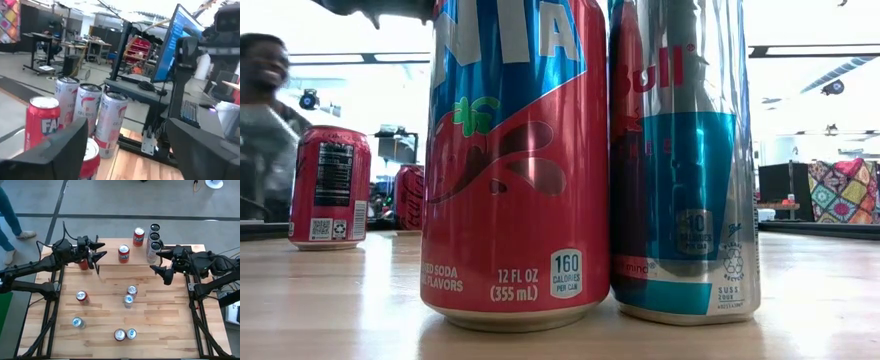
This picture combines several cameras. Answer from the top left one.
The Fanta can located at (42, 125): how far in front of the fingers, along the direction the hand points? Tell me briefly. 18.2cm forward.
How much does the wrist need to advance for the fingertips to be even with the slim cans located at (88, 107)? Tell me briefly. 25.0cm from the fingertips.
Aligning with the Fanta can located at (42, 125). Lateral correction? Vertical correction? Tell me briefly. Roughly 14.4cm left and 10.6cm down.
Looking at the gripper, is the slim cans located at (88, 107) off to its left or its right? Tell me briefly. Hmm, left.
